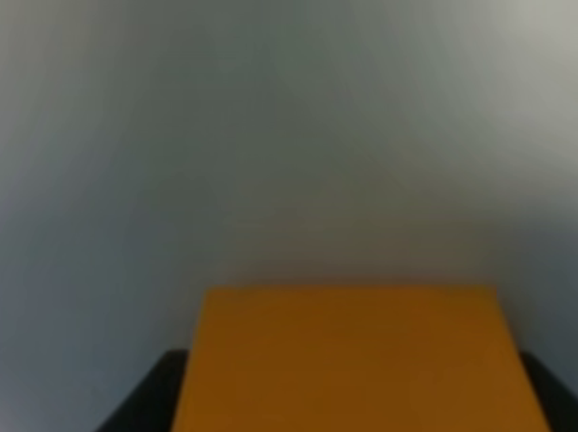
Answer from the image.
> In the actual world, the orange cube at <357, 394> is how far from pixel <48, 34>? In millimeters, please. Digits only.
64
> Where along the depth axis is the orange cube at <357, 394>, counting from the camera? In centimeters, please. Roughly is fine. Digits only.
10
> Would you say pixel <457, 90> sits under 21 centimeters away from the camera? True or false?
true
